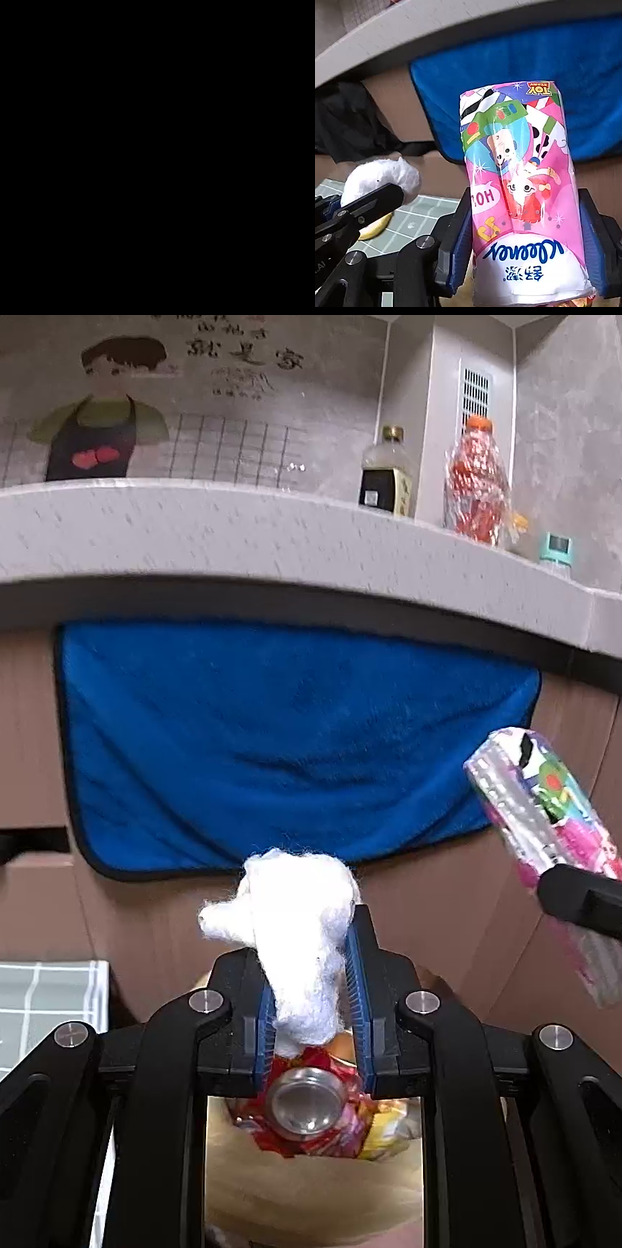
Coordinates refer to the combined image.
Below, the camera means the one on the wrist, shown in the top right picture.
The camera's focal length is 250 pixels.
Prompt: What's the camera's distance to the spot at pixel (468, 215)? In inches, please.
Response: 4.0 inches

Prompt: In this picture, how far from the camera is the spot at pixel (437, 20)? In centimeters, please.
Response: 25.6 centimeters

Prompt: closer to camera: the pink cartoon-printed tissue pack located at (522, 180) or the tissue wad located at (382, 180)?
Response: the pink cartoon-printed tissue pack

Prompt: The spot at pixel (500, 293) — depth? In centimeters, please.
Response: 9.1 centimeters

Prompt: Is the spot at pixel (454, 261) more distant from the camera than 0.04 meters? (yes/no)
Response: yes

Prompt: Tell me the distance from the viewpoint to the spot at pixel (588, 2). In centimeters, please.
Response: 18.8 centimeters

